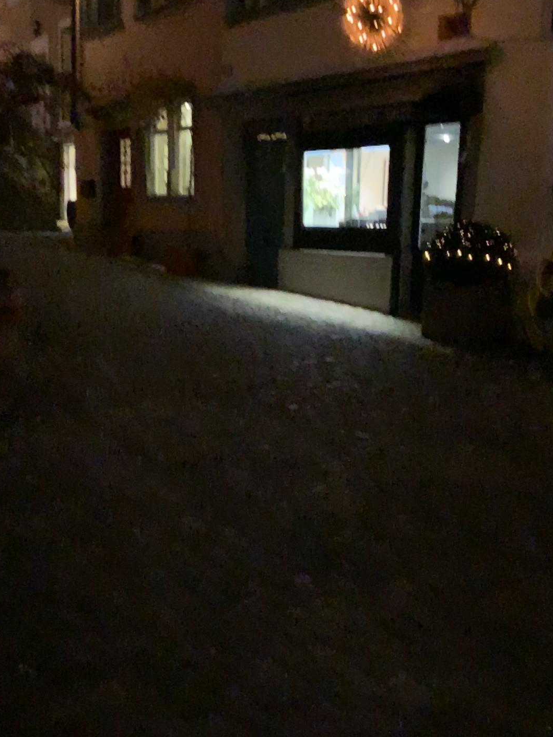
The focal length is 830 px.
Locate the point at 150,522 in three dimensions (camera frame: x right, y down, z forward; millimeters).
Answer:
(-529, 648, 3513)

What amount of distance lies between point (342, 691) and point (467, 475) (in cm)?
205

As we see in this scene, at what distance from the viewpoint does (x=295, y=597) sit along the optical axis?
2930 mm

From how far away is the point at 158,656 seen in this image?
250 centimetres

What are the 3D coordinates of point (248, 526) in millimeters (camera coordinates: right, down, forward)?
(-119, 670, 3532)

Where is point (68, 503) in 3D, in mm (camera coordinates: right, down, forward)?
(-912, 591, 3672)

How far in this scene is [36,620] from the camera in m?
2.67

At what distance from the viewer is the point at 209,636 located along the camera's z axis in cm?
263

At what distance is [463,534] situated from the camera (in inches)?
140

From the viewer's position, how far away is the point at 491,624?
2815 mm

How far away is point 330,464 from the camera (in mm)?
4341

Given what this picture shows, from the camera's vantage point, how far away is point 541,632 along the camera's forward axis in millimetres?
2773

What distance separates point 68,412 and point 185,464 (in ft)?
3.46

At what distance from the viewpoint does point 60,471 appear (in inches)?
159
